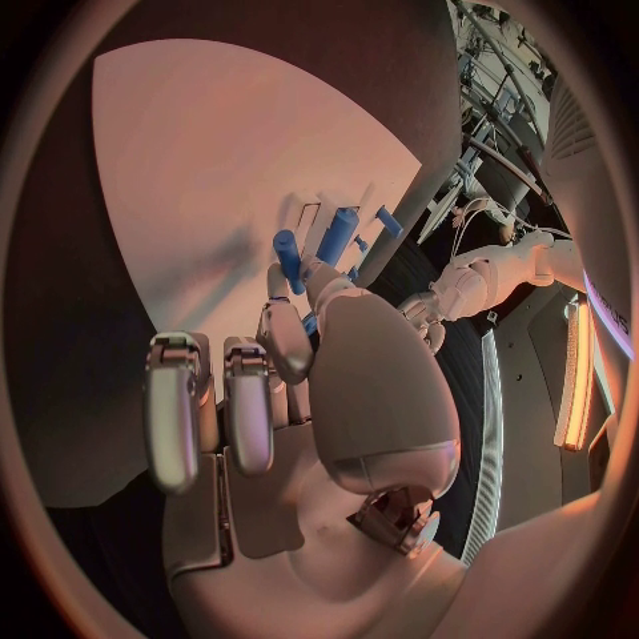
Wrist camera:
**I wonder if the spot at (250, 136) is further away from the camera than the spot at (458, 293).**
No.

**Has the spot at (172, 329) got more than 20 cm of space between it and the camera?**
No.

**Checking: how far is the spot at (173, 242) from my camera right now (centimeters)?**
7.6 cm.

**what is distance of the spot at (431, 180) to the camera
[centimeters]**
36.3 cm.

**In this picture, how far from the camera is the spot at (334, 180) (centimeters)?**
13.9 cm.

